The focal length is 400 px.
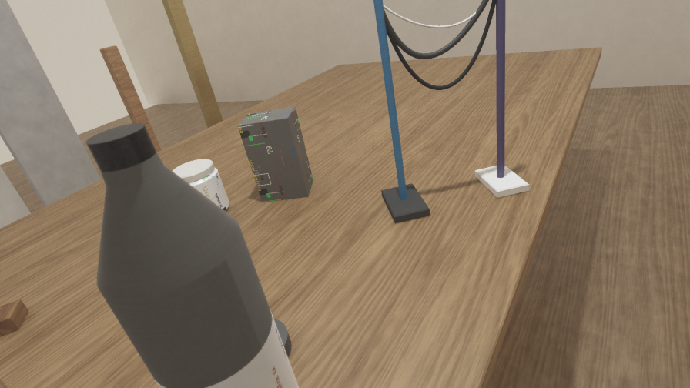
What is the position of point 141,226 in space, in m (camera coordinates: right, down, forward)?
(-0.109, 0.018, 0.215)

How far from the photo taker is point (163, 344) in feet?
0.759

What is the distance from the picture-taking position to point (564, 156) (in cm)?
76.4

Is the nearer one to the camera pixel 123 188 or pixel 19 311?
pixel 123 188

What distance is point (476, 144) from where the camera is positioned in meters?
0.863

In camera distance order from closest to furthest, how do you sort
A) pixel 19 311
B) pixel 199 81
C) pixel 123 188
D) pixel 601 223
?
1. pixel 123 188
2. pixel 19 311
3. pixel 601 223
4. pixel 199 81

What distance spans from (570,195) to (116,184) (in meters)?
1.867

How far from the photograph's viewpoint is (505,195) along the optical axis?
2.168ft

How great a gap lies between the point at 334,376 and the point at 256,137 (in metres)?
0.459

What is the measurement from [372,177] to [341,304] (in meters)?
0.354

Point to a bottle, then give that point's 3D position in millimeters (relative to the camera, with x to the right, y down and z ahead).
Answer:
(181, 275), at (-89, 44, 218)

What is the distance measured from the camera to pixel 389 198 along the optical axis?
27.49 inches

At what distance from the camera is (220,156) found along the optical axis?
109.5 cm

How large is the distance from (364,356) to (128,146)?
333 millimetres

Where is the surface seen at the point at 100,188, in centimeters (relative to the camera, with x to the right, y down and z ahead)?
(-64.1, -1.5, 105.0)

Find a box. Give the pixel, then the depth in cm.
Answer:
(276, 154), 75.1 cm

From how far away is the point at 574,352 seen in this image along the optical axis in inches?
42.69

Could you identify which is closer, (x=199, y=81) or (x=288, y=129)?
(x=288, y=129)

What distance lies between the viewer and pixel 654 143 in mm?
1989
